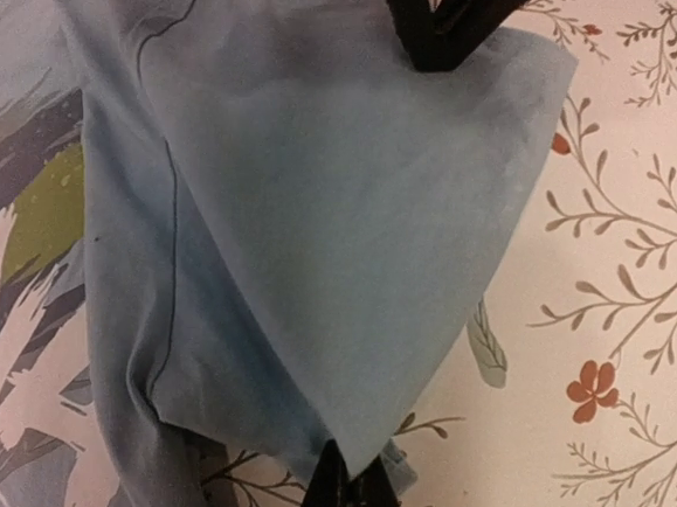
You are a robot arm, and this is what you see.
How far away does the shirt located at (330, 212) sit from the point where this was shot in centimetres? Answer in a sentence.
Answer: The distance from the camera to the shirt located at (330, 212) comes out to 11.7 cm.
What distance is the point at (624, 408) from the camera at in centimetres? Answer in a sentence.
Answer: Along the camera's viewing axis, the point at (624, 408) is 9.3 cm out.
How far apart are the shirt located at (330, 212) and the point at (256, 248) in real space, point to point in centimetres? Answer in a sentence.
Answer: The estimated distance from the point at (256, 248) to the shirt located at (330, 212) is 2.5 cm.
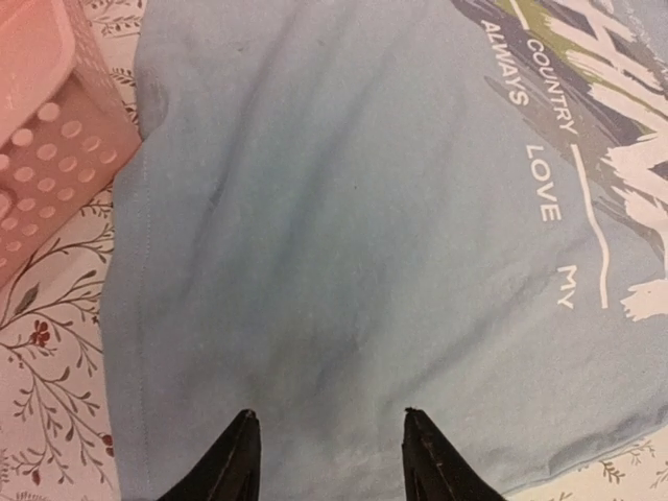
How far away does the T-shirt located at (334, 209) sit from the point where this was shot in centimetres? Answer in a sentence.
Answer: The distance from the camera to the T-shirt located at (334, 209) comes out to 16.0 cm.
What distance is the pink basket located at (42, 157) from the camera at in centimetres? Answer in a sentence.
Answer: Along the camera's viewing axis, the pink basket located at (42, 157) is 10.9 cm out.
How far apart are the T-shirt located at (334, 209) and the pink basket located at (42, 157) in real space, point to point in centimetres? Answer in a sentence.
Answer: The estimated distance from the pink basket located at (42, 157) to the T-shirt located at (334, 209) is 13.1 cm.
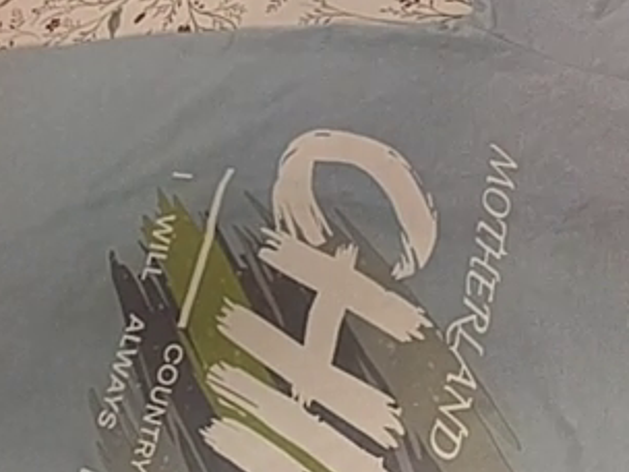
How far away does the point at (23, 241) sit from the point where this was shot in centimetres? Answer in a sentence.
Answer: The distance from the camera to the point at (23, 241) comes out to 45.2 cm.
What distance is the point at (164, 220) from the camera at in centimetres? Answer in a sentence.
Answer: Along the camera's viewing axis, the point at (164, 220) is 41.0 cm out.
How far apart are the point at (23, 241) and the point at (147, 415) in real space, point to point in centimetres? Answer in a sentence.
Answer: The estimated distance from the point at (147, 415) to the point at (23, 241) is 16.7 cm.
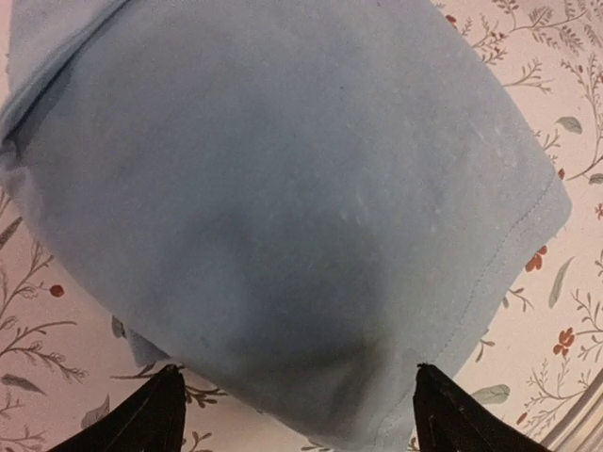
How far away does the clothing located at (283, 188) sit from the point where this was shot in centimetres? Answer in a sentence.
Answer: The distance from the camera to the clothing located at (283, 188) comes out to 11.9 cm.
What distance is the point at (211, 214) from the camera at in centimetres? Answer in a sentence.
Answer: Along the camera's viewing axis, the point at (211, 214) is 11.7 cm out.
How far apart are the clothing located at (283, 188) and the point at (251, 193) in real space, point to point in centimetres? Answer in a sentence.
Answer: The estimated distance from the point at (251, 193) to the clothing located at (283, 188) is 1.2 cm.
